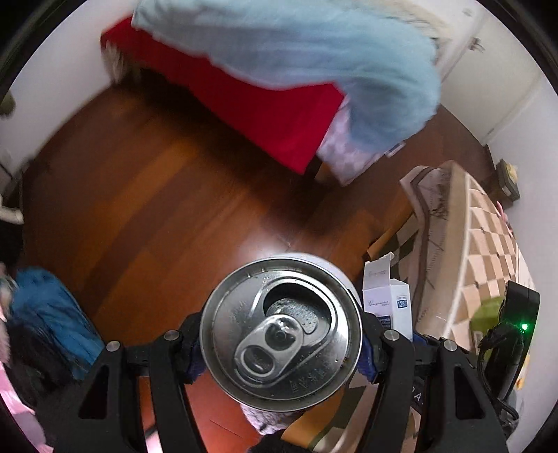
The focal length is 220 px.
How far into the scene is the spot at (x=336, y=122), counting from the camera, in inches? approximately 17.8 in
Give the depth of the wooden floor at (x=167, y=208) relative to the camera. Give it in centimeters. approximately 63.8 cm
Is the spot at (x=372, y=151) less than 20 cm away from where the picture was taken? nope
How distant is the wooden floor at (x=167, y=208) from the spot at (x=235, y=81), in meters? approximately 0.459 m
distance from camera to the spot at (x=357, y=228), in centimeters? approximately 72.8 cm
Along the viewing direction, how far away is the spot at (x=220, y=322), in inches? approximately 2.8 in
